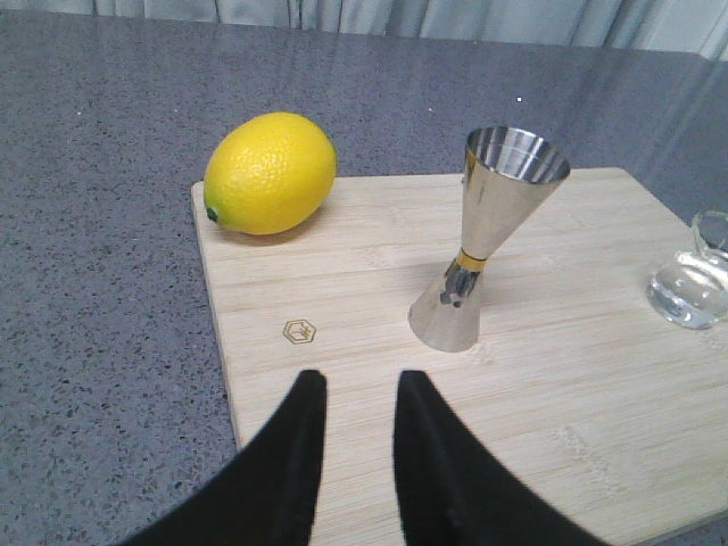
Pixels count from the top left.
Prompt: Please report the distance between the lens and the jigger near x=485, y=256. I need it in cm.
Response: about 27.7 cm

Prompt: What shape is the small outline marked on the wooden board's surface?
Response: A hexagon

Prompt: From where this photo was taken, how far away is the point at x=47, y=428? I need it in cm.
Response: about 25.4 cm

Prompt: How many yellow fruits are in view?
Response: One

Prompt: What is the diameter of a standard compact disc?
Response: 12 centimetres

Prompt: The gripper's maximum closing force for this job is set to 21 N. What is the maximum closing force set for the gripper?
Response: 21 N

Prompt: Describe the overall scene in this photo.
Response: A pale wooden board rests on a dark speckled surface, with a yellow lemon at its far left corner and a shiny metal double-cone measuring cup standing on it. A small clear glass object sits near the right edge. Two dark, blurry gripper fingers reach in from the bottom.

Prompt: Please report the distance between the lens and the point at x=411, y=241. I need it in cm.
Response: about 37.5 cm

